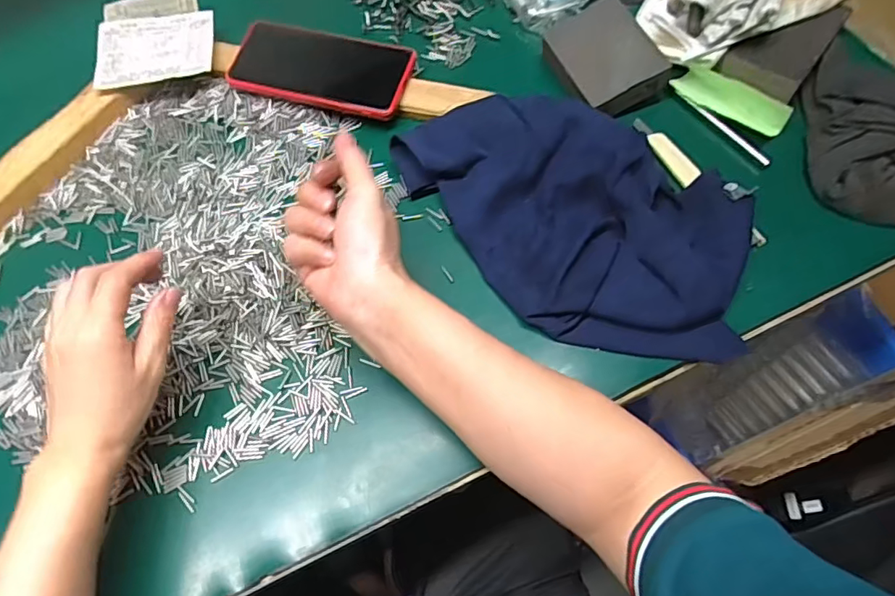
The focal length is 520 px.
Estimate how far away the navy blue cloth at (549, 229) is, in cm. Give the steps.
Endpoints: (389, 146), (743, 344)
Real size ≈ 32.0 cm
Size in pixels = sqrt((743 - 389)^2 + (344 - 146)^2) = 406 px
Depth = focal length * real size / size in pixels = 520 * 32.0 / 406 = 41.0 cm
